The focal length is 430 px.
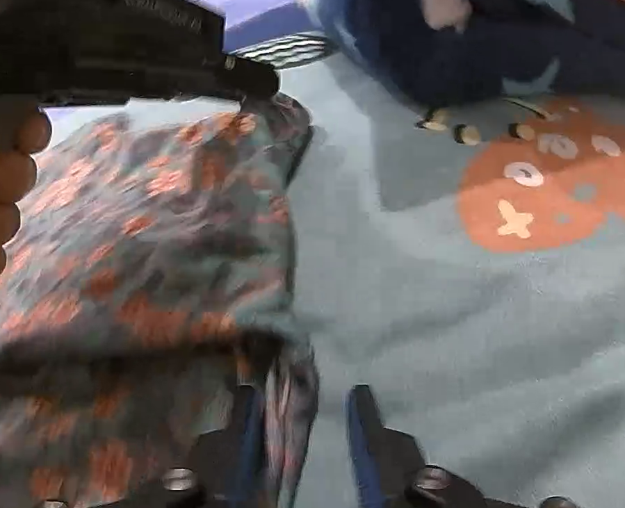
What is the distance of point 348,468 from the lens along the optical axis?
109mm

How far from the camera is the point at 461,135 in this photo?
0.198 metres

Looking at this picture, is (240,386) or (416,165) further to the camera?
(416,165)

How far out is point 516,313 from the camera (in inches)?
5.02

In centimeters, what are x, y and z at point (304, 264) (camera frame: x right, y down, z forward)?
(-0.3, 0.4, 16.4)

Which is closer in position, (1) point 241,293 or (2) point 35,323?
(1) point 241,293

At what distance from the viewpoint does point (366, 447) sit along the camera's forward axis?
8.9 centimetres

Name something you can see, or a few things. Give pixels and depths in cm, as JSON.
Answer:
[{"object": "teal blanket", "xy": [546, 357], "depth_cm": 11.4}, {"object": "teal floral garment", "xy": [136, 246], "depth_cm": 18.0}]

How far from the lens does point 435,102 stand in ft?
0.703

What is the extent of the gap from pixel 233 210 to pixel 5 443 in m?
0.142

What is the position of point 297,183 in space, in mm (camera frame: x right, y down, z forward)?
(-7, -33, 201)

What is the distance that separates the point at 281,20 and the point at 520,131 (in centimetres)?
45.4

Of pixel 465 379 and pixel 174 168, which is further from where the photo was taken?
pixel 174 168

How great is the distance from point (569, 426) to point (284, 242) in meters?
0.121

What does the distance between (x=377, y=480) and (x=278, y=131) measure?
0.174m

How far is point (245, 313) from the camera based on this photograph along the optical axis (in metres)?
0.140

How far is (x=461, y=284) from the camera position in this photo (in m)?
0.141

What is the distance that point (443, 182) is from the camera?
177 mm
